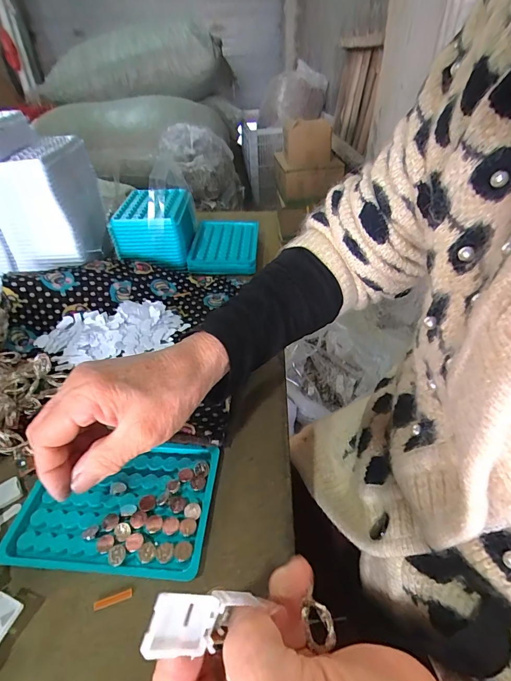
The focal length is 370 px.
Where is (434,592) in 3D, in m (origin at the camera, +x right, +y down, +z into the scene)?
(0.112, 0.157, 0.231)

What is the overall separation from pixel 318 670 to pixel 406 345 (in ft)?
3.73

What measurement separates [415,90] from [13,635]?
5.341 ft

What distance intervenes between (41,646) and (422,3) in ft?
5.26

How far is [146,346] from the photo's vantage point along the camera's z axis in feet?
1.30

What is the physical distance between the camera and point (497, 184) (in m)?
0.19

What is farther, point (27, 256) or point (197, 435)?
point (27, 256)

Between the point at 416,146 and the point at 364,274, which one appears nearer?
the point at 416,146

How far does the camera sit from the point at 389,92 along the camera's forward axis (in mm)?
1354

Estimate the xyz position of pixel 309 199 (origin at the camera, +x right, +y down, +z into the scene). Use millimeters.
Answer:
(279, -726, 1911)

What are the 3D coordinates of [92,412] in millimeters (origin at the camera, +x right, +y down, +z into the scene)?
(-94, 42, 214)

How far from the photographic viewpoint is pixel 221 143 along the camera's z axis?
1.76m

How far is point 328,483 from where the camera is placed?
351 mm

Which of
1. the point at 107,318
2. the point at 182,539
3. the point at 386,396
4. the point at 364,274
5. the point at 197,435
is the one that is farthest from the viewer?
the point at 107,318

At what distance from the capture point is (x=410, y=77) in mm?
1256

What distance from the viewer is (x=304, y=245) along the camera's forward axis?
33.8 cm

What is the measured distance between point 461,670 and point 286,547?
117 millimetres

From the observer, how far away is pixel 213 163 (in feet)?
5.81

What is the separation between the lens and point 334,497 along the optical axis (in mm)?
334

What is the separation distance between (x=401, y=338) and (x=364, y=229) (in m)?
0.92

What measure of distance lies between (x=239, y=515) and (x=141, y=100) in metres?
2.55

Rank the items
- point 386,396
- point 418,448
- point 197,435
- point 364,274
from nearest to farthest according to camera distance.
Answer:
point 418,448 < point 197,435 < point 364,274 < point 386,396

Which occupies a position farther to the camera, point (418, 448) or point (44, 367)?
point (44, 367)
